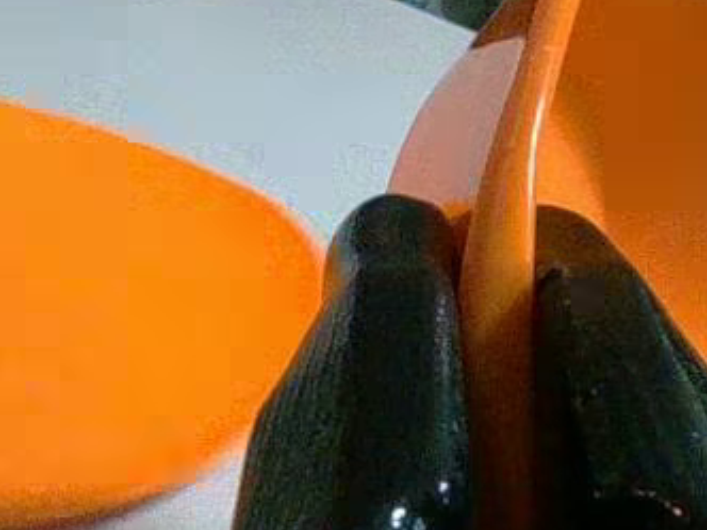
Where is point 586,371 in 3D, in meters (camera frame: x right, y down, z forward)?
(0.017, 0.008, 0.064)

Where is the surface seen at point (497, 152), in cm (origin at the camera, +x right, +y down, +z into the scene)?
(1.3, -1.0, 7.7)

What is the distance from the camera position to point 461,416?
0.062 metres

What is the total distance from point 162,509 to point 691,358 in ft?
0.642

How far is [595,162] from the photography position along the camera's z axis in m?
0.176

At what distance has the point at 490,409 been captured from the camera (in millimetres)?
71

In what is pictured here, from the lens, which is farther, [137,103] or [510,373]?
[137,103]

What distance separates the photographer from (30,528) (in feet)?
0.725

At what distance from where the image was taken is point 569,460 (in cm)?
6.2

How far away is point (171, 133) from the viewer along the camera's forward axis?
420 millimetres

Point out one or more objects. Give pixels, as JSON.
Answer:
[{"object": "bowl", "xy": [701, 71]}]

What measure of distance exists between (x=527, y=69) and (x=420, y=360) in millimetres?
31

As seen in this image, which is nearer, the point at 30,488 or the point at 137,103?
the point at 30,488

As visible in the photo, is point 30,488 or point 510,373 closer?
point 510,373

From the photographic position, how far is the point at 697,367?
6.6 centimetres

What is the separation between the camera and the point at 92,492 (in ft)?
0.761
